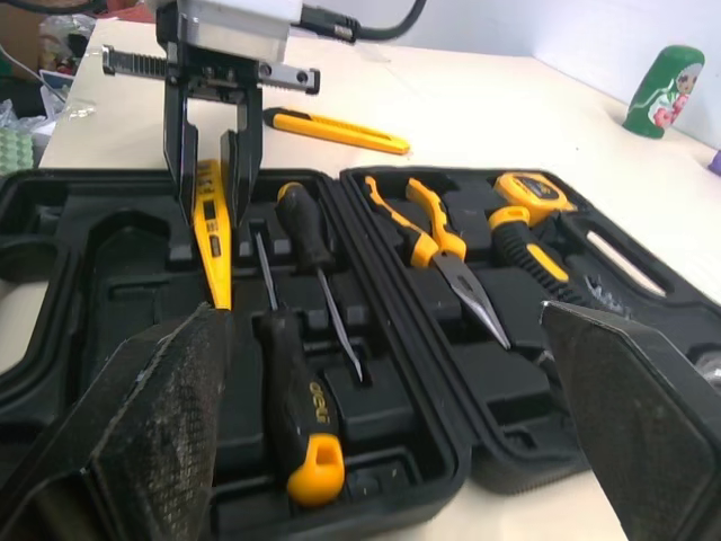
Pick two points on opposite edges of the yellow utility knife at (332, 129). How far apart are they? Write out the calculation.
Actual span ~ 13.6 cm
Endpoints: (271, 116), (410, 147)
Span in pixels = sqrt((410 - 271)**2 + (147 - 116)**2) = 142 px
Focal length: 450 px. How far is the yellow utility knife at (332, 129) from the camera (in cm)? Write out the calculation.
Depth = focal length * actual span / span in pixels = 450 * 13.6 / 142 = 43.1 cm
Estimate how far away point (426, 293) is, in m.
0.228
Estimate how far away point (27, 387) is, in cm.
15.7
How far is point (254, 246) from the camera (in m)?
0.249
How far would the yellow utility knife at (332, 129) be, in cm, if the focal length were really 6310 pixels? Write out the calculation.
Depth = focal length * actual span / span in pixels = 6310 * 13.6 / 142 = 604.3 cm
